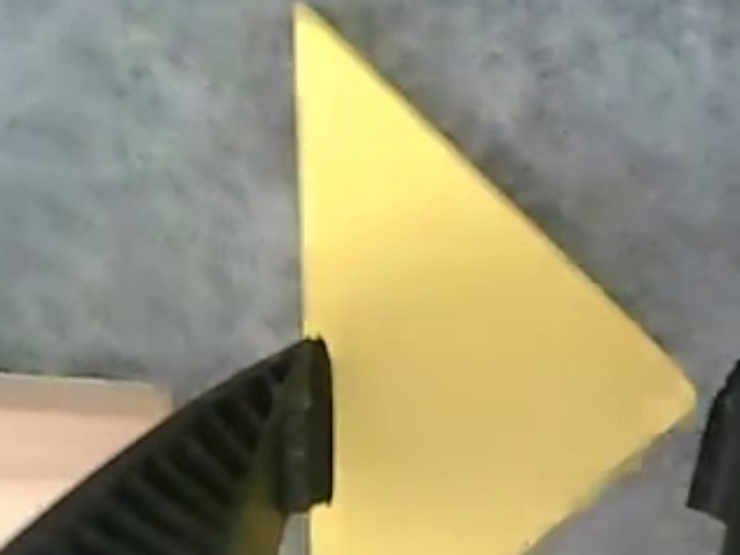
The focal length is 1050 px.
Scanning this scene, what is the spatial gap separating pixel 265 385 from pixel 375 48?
41 millimetres

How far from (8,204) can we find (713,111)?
0.283 ft

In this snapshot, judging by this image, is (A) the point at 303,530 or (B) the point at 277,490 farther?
(A) the point at 303,530

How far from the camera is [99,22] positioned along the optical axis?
0.390 feet

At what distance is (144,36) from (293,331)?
0.134 feet

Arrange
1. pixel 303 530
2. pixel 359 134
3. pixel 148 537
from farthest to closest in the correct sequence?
pixel 303 530 → pixel 359 134 → pixel 148 537

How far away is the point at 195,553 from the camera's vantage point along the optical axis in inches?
3.73

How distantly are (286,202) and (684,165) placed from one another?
50 millimetres

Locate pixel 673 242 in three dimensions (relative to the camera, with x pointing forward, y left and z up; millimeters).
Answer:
(135, -39, 5)

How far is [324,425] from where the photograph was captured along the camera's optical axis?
0.12m

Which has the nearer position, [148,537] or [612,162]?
[148,537]

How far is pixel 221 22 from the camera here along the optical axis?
120mm

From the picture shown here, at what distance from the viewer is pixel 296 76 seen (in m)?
0.12

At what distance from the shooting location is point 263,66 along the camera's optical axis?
122 millimetres

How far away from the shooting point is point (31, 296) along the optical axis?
13.0cm

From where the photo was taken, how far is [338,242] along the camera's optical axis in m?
0.12

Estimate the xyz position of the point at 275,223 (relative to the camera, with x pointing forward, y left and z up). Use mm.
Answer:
(130, 12, 7)

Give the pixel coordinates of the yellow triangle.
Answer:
(427, 350)
